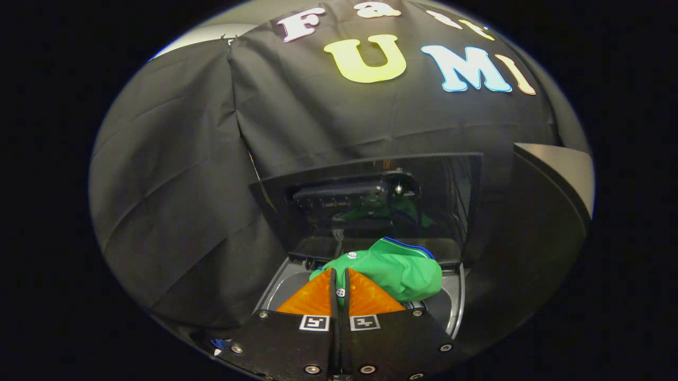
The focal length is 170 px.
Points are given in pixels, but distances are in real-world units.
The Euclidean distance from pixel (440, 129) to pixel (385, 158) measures five hundred fifty-five millimetres.
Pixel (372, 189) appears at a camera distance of one hundred ninety-nine millimetres.
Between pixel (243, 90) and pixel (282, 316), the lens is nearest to pixel (282, 316).
